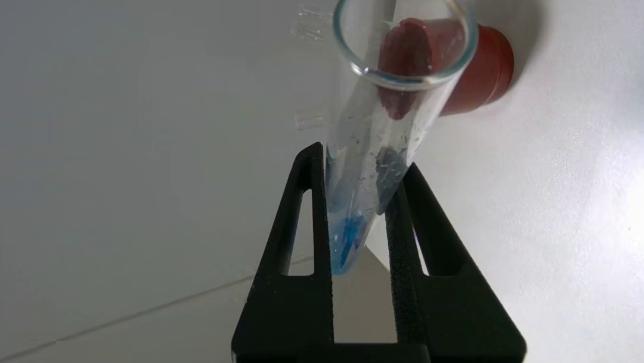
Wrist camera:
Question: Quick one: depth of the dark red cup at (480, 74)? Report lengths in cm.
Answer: 30.0

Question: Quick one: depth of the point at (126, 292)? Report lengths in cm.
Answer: 45.9

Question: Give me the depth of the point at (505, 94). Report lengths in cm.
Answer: 33.8

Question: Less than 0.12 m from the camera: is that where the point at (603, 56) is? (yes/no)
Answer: no

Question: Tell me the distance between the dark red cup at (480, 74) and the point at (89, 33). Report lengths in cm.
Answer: 32.1

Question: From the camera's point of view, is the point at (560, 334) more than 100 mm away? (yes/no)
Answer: yes

